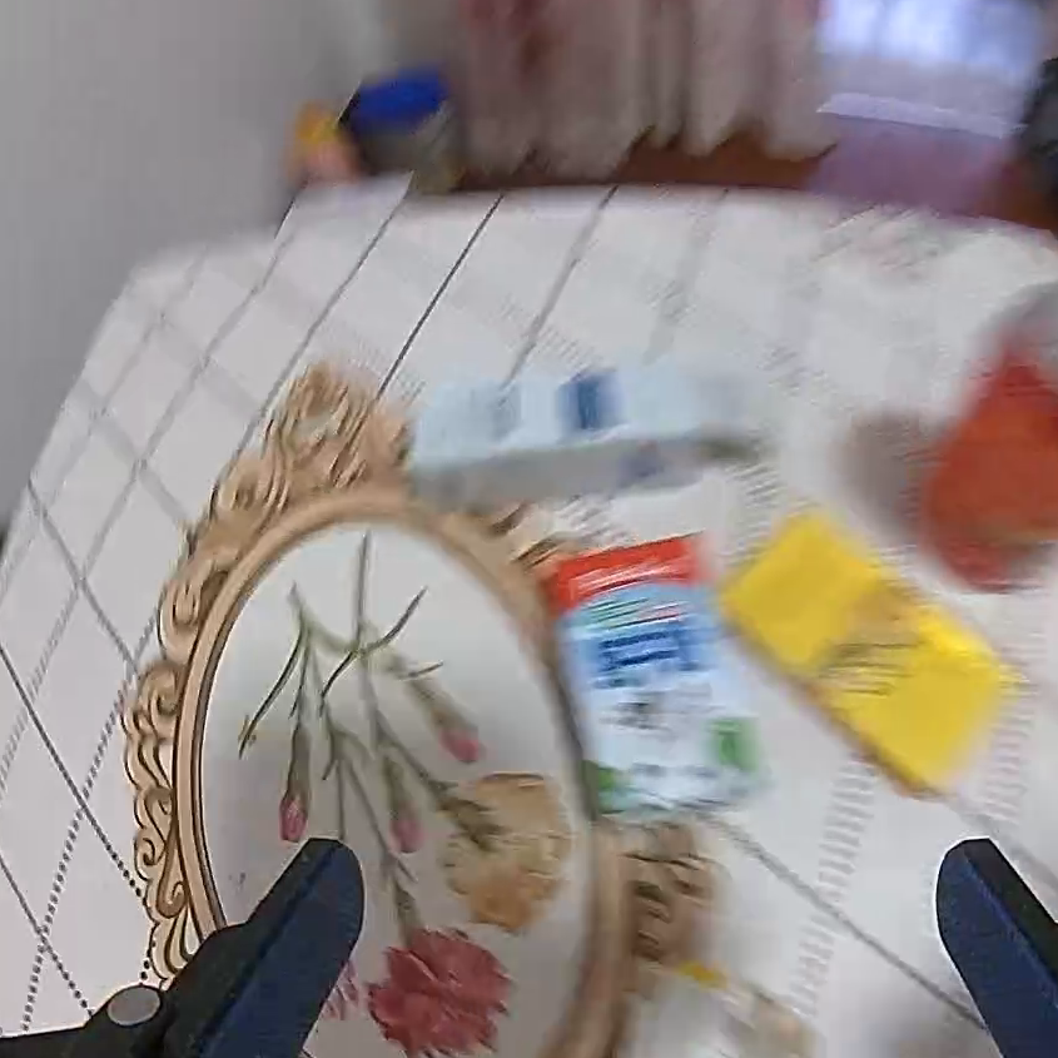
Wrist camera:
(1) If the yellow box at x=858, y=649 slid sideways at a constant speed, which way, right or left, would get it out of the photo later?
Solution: left
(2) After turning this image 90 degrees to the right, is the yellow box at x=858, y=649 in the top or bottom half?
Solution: bottom
